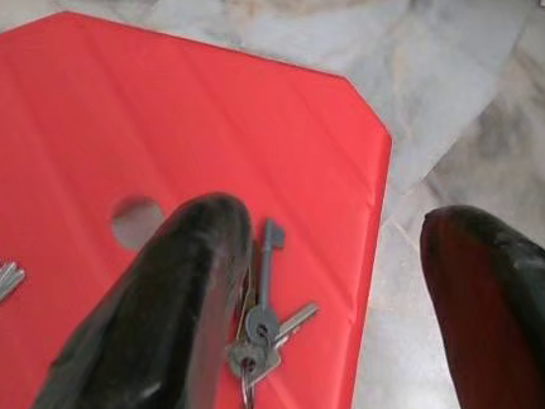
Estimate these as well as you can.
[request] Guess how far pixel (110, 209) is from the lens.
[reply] 27.9 cm
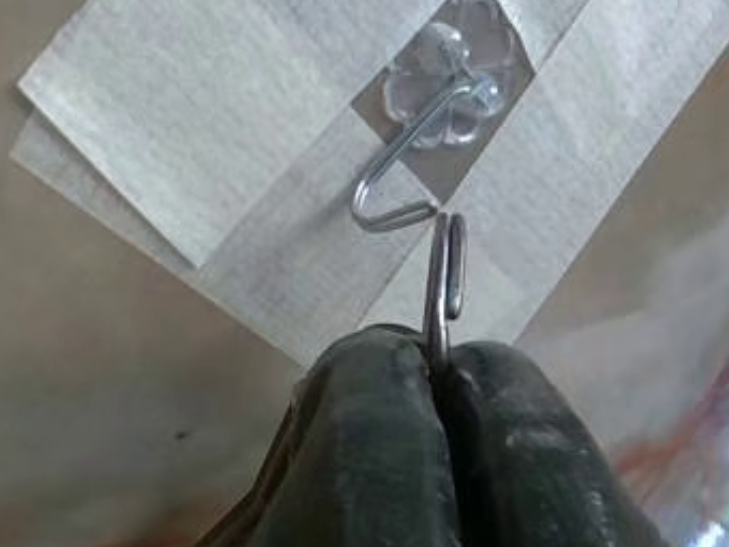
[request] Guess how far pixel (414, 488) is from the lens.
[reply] 6.4 cm
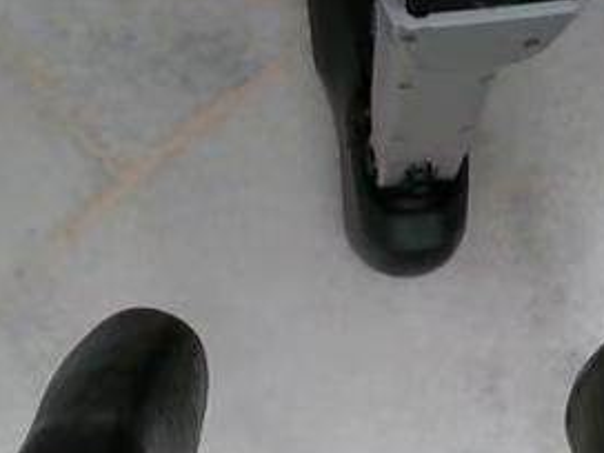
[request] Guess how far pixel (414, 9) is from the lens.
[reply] 24.5 cm
